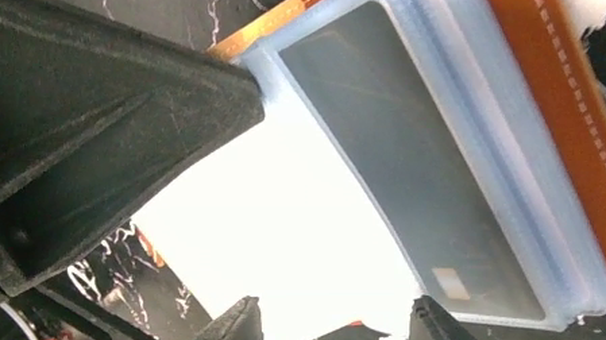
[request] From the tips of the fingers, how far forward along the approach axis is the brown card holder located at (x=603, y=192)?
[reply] 0.008 m
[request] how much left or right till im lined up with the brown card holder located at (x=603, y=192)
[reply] right by 0.060 m
